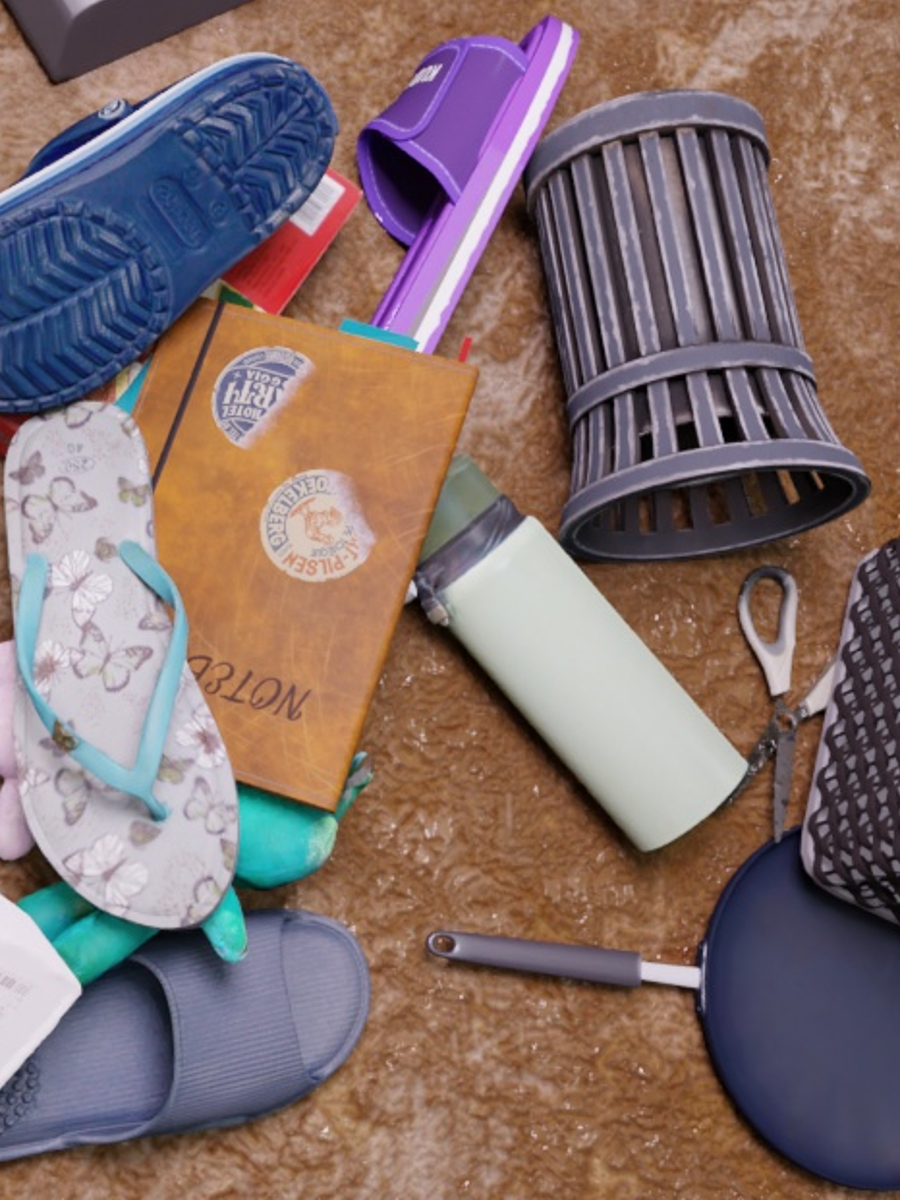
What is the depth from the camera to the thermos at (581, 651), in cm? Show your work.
Edges: (433, 514), (708, 817)
Real span across the view ≈ 22.2 cm
Span in pixels = sqrt((708 - 433)^2 + (817 - 514)^2) = 409 px
Focal length ≈ 1770 px
Depth = focal length * real span / span in pixels = 1770 * 22.2 / 409 = 96.1 cm
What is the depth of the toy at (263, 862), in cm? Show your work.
Edges: (44, 934), (372, 769)
Real span across the view ≈ 17.7 cm
Span in pixels = sqrt((372 - 44)^2 + (934 - 769)^2) = 367 px
Depth = focal length * real span / span in pixels = 1770 * 17.7 / 367 = 85.4 cm
